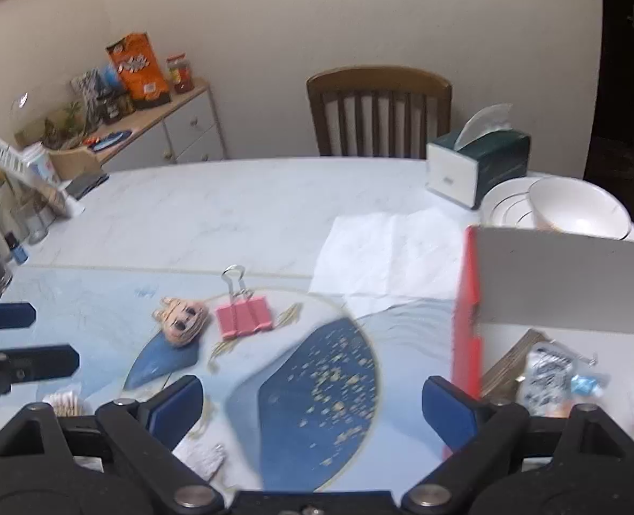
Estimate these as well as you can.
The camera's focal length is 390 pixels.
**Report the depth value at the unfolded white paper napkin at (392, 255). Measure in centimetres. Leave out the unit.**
44.6

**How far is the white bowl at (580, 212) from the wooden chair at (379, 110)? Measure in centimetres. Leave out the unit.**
95.1

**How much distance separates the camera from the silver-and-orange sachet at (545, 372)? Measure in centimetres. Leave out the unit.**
24.6

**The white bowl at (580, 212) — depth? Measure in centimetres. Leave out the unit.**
36.6

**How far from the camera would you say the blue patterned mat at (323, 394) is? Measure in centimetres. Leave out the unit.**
32.5

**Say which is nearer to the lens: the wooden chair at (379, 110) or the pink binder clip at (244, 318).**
pink binder clip

